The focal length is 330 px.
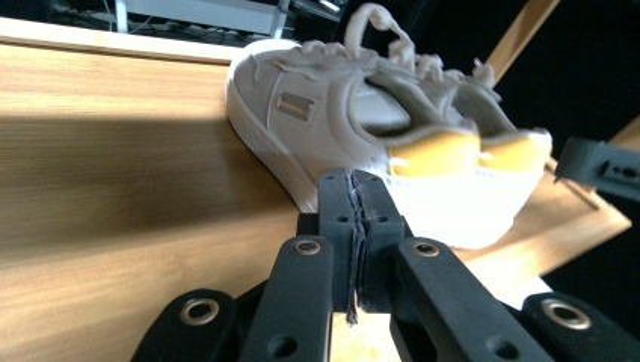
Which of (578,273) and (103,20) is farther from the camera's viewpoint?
(103,20)

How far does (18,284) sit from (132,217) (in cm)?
3.7

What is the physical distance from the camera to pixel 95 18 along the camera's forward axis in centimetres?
165.5

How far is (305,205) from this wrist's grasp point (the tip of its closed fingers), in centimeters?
4.0

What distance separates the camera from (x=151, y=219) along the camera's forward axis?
128 mm

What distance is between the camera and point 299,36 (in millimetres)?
2227

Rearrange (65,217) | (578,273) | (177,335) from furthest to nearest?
(578,273), (65,217), (177,335)

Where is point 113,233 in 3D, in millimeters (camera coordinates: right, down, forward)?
(-76, 19, 119)

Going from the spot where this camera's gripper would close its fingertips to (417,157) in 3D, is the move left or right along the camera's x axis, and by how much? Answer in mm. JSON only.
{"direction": "right", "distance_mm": 20}

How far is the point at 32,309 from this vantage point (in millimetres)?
95

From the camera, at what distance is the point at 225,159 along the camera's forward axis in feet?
0.547

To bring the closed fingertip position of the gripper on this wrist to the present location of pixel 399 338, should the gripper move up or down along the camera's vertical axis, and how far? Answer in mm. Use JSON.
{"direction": "down", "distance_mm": 27}

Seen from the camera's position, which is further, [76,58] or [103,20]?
[103,20]

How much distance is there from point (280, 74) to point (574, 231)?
23.1 cm

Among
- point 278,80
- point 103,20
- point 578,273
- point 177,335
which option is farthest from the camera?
point 103,20

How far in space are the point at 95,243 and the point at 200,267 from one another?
3.6 cm

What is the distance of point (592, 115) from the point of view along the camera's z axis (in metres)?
0.804

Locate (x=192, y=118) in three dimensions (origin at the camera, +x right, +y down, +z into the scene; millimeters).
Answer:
(-70, -35, 179)

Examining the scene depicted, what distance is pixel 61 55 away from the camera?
179 millimetres

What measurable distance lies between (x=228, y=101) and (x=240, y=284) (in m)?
0.099

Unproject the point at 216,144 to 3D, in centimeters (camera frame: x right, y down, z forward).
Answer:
(-5.4, -2.0, 17.2)

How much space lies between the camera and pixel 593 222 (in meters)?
0.250

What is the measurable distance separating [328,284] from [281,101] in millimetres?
94

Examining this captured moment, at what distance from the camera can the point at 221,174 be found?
0.158 metres

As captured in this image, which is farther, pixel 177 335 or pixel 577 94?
pixel 577 94

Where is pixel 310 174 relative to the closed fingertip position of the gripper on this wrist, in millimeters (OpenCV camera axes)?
(-14, -10, 20)

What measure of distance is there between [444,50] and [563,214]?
4.404ft
